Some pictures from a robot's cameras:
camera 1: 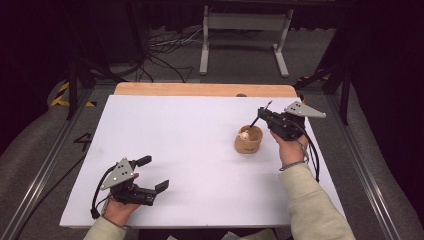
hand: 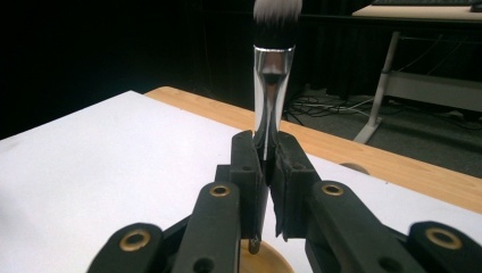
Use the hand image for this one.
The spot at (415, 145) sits 57 inches from the camera.
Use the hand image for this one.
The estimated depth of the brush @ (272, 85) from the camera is 3 inches.
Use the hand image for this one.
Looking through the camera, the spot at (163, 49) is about 51 inches away.
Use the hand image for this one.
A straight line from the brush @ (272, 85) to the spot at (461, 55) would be 71 inches long.
